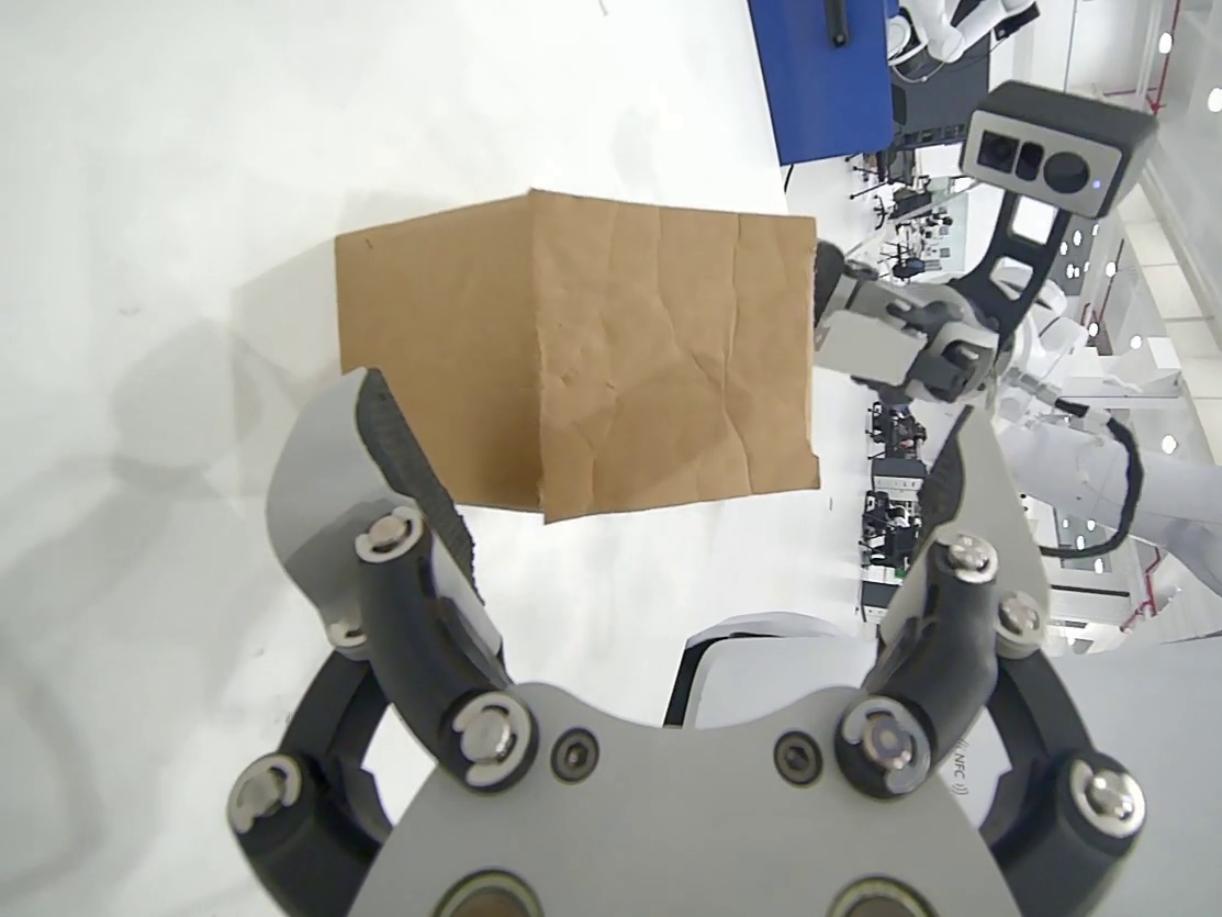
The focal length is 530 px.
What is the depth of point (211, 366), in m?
0.126
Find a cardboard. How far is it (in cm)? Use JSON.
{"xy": [573, 355], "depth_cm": 12.9}
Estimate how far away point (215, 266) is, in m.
0.126
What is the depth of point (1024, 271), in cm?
27.0
